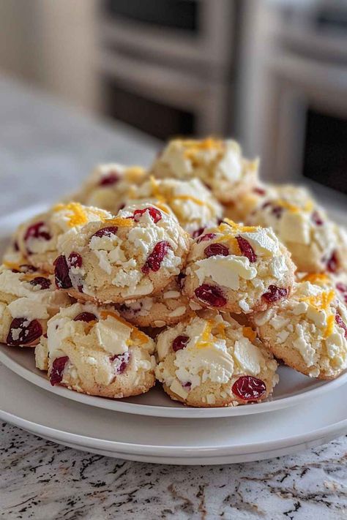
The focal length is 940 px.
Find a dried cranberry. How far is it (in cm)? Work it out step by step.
Pixel: (23, 332)
Opposite edges: (6, 338), (41, 326)
Apparent size = sqrt((41 - 6)^2 + (338 - 326)^2) = 37 px
Actual size ≈ 1.5 cm
Depth = focal length * actual size / apparent size = 940 * 1.5 / 37 = 38.1 cm
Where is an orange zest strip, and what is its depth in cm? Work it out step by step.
Pixel: (124, 322)
Opposite edges: (101, 311), (147, 340)
Apparent size = sqrt((147 - 101)^2 + (340 - 311)^2) = 54 px
Actual size ≈ 2.2 cm
Depth = focal length * actual size / apparent size = 940 * 2.2 / 54 = 38.3 cm
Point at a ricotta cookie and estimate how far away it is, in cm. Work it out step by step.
Pixel: (122, 255)
Opposite edges: (56, 277), (187, 235)
Apparent size = sqrt((187 - 56)^2 + (277 - 235)^2) = 138 px
Actual size ≈ 5.4 cm
Depth = focal length * actual size / apparent size = 940 * 5.4 / 138 = 36.8 cm
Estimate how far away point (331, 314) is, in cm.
37.7
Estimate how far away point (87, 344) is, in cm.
36.8
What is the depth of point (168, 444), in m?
0.35
